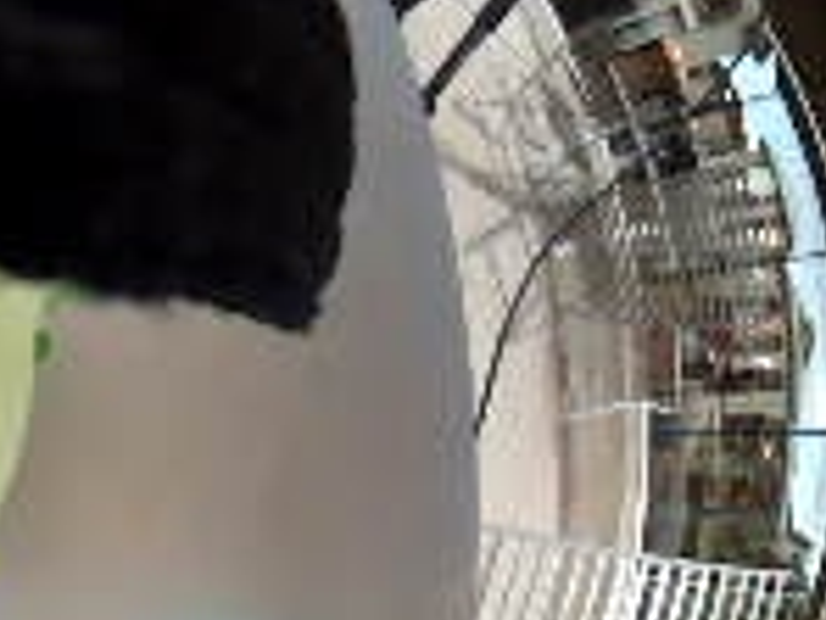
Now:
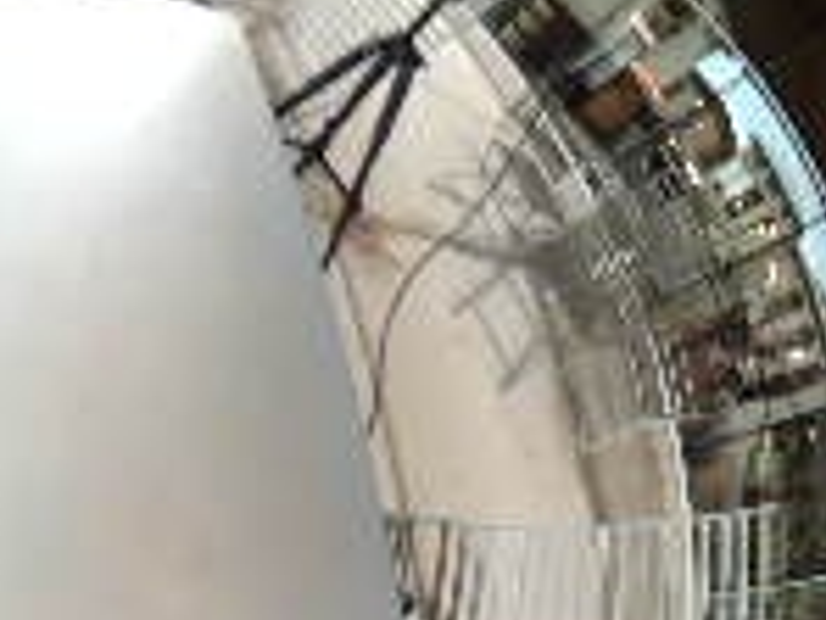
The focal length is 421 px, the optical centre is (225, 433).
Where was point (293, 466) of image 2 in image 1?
[373, 575]
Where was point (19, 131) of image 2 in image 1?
out of view
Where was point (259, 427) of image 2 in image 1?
[326, 503]
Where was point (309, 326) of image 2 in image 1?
[426, 267]
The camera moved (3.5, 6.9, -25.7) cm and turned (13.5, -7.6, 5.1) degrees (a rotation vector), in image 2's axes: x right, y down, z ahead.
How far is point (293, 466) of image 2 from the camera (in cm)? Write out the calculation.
Match in image 1: (373, 575)
Lens distortion: too large to triangulate
Estimated depth: about 41.6 cm
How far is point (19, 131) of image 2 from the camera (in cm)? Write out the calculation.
Match in image 1: out of view, so can't triangulate
Estimated depth: about 37.8 cm
